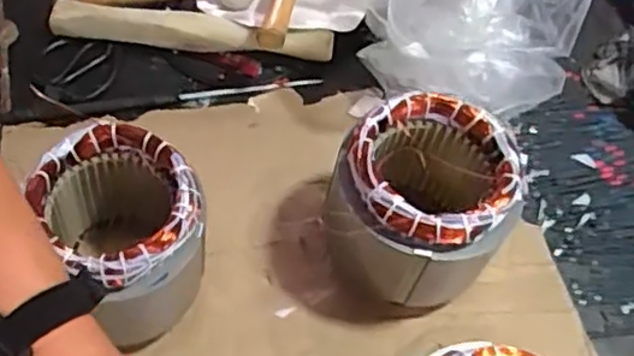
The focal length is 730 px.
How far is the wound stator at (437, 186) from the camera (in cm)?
66.8
